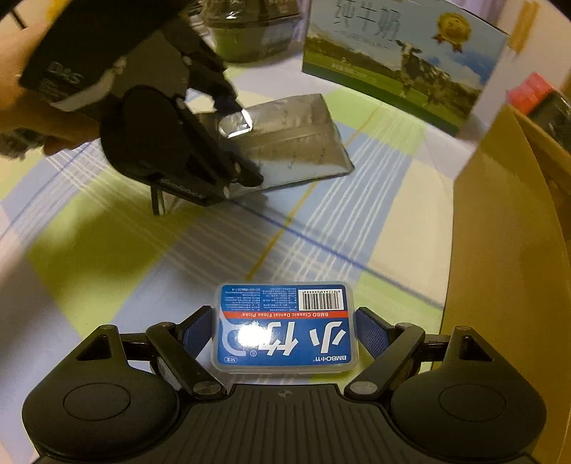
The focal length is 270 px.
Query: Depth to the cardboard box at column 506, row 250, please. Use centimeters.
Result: About 12.9 cm
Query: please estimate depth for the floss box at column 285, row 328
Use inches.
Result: About 5.0 in
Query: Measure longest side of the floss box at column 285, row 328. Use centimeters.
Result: About 7.1 cm
